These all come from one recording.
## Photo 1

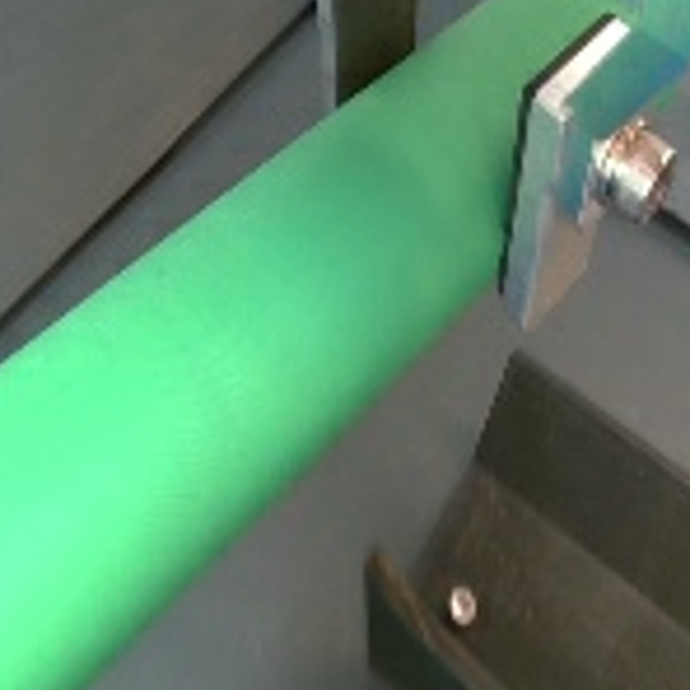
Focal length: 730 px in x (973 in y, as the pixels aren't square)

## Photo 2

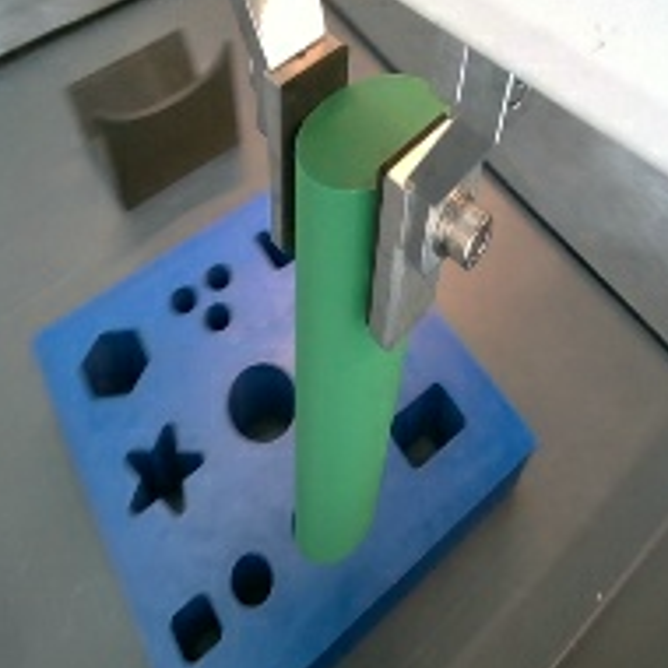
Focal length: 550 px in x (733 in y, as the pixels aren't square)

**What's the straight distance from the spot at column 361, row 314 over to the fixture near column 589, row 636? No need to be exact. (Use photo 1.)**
19 cm

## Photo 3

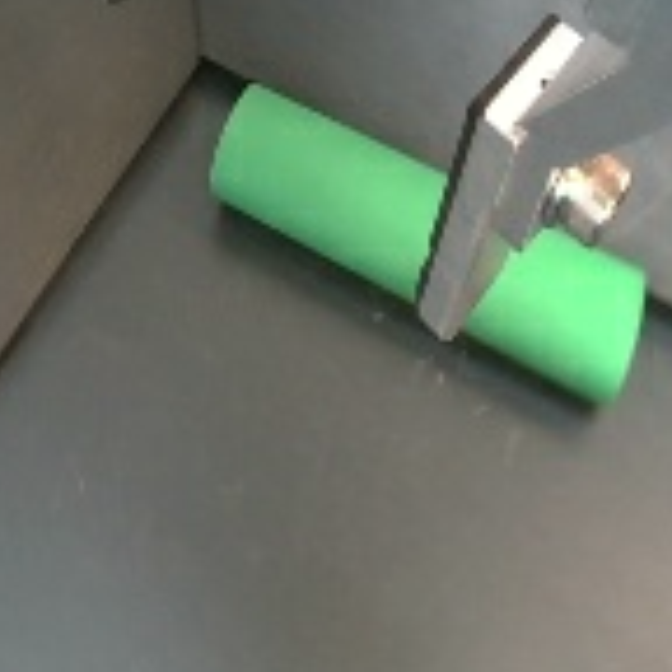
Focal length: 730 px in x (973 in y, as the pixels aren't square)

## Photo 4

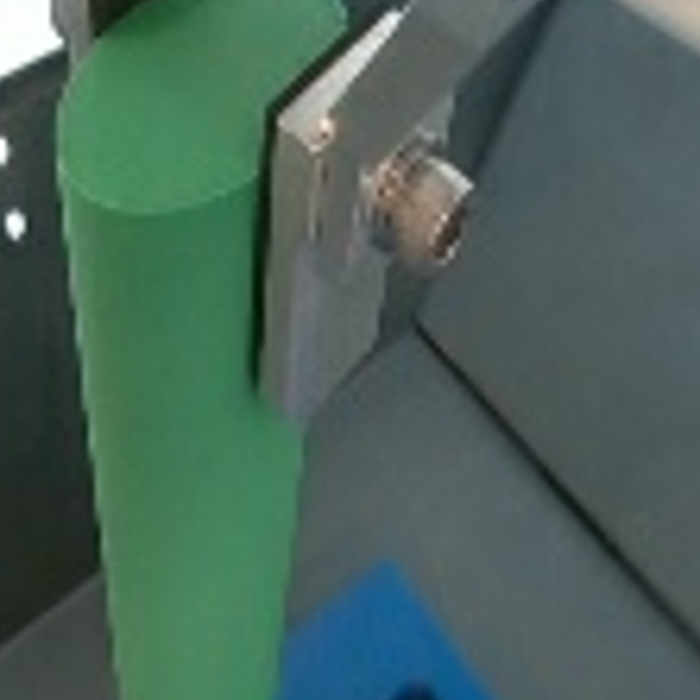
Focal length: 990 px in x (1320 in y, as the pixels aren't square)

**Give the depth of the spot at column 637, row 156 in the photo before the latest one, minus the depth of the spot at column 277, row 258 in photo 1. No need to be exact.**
15 cm

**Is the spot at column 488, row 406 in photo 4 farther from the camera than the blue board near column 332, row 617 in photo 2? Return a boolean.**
True

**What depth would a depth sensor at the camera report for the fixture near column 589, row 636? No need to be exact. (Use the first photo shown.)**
27 cm

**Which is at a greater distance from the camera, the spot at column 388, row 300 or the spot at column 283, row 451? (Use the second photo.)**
The spot at column 283, row 451

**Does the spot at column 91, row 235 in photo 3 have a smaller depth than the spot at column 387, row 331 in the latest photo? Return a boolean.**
True

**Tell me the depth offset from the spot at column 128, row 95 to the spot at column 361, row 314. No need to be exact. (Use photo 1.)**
-26 cm

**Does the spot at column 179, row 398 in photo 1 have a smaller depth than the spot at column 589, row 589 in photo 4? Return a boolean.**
True

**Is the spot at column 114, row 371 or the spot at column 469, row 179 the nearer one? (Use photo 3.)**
The spot at column 469, row 179

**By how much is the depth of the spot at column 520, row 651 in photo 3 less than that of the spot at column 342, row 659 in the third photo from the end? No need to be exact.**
8 cm

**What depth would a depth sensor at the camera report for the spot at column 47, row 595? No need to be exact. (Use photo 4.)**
36 cm

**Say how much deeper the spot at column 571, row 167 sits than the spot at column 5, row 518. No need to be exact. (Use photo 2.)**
12 cm

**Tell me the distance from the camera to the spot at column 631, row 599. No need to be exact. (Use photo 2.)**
32 cm

